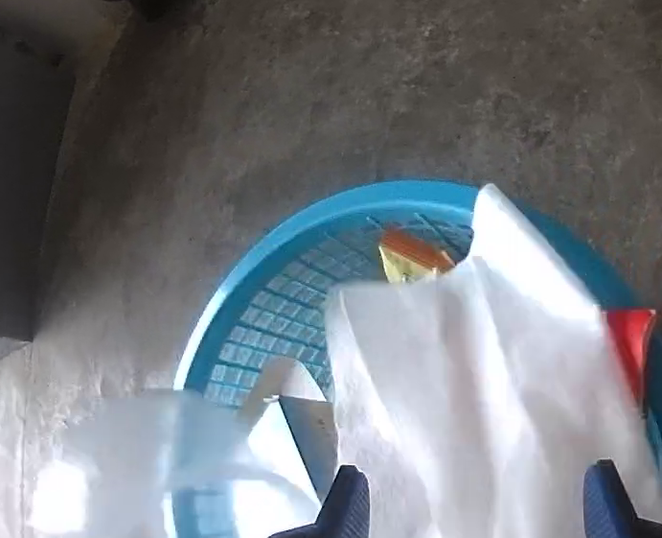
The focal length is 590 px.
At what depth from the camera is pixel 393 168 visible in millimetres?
516

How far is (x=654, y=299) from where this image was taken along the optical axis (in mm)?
348

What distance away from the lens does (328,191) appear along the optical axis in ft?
1.83

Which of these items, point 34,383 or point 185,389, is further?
point 34,383

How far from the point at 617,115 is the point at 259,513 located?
363mm

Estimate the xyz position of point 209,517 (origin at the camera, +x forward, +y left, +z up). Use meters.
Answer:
(0.268, 0.065, -0.117)

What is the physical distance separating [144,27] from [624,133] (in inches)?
34.47

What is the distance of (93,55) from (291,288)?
1061 millimetres

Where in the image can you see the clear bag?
[148,476]

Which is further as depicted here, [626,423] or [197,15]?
[197,15]

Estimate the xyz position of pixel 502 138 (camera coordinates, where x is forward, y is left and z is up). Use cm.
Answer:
(45.3, -13.3, 10.7)

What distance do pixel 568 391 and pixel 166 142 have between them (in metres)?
0.73

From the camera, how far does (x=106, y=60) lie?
3.422ft

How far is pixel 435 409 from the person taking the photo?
0.18 m

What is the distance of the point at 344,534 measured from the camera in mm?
97

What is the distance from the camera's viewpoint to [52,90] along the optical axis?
1080 mm

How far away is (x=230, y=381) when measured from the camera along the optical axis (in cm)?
30.1

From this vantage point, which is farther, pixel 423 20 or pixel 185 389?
pixel 423 20
